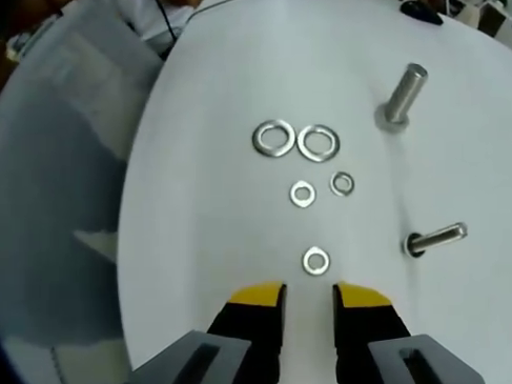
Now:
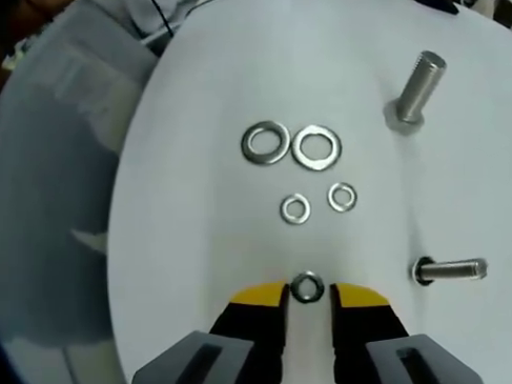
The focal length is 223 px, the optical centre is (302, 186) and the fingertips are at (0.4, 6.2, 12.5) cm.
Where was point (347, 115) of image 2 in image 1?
[342, 116]
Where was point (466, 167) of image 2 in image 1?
[447, 161]
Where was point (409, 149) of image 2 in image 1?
[397, 147]
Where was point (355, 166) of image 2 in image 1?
[352, 159]
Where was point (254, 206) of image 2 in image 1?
[263, 195]
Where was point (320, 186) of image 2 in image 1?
[322, 175]
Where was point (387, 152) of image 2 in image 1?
[377, 149]
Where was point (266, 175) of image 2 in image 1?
[274, 165]
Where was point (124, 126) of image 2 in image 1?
[131, 125]
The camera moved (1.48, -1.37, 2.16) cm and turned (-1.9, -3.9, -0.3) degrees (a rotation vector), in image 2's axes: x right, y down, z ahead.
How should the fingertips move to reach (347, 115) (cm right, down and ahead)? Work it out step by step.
Match in image 1: (342, 116)
Lens distortion: small
With the camera's turn undone = (342, 116) rotated by (1.9, 3.9, 0.3) degrees = (359, 107)
Disparity in x = 359 - 347 = 12 px
Pixels from centre = 359 - 302 = 57 px
Depth = (focal length × move right - pixels from centre × move ahead) / disparity = (223 × 1.48 - 57 × 2.16) / 12 = (330.04 - 123.12) / 12 = 206.92 / 12 = 17.2 cm
Right of the camera ≈ 3.6 cm
Down from the camera ≈ -5.8 cm
From the fingertips = (right, down, depth) - fingertips = (3.6, -5.8, 17.2) - (0.4, 6.2, 12.5) = (3.2, -12.0, 4.7) cm
Is that point where the fingertips would close? no
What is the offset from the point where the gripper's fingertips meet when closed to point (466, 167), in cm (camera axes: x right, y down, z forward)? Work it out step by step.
Match in image 1: (447, 161)
Lens distortion: too large to triangulate
Depth ≈ 14.5 cm
Right of the camera ≈ 13.3 cm
Down from the camera ≈ -1.5 cm
From the fingertips = (right, down, depth) - fingertips = (13.3, -1.5, 14.5) - (0.4, 6.2, 12.5) = (12.9, -7.7, 2.0) cm
Is that point where the fingertips would close? no
